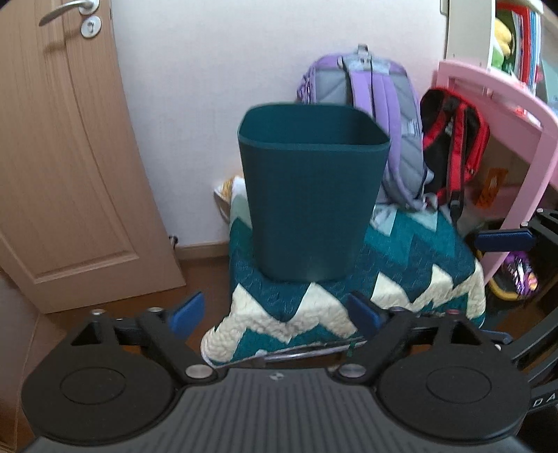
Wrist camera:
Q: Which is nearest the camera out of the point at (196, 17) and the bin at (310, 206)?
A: the bin at (310, 206)
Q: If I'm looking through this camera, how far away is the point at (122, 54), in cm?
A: 50.5 cm
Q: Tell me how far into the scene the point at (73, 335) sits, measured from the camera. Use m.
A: 0.070 m
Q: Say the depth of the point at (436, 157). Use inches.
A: 24.7 in
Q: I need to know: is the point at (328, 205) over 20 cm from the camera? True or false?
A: true
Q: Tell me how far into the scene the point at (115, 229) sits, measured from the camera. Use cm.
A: 71.2 cm
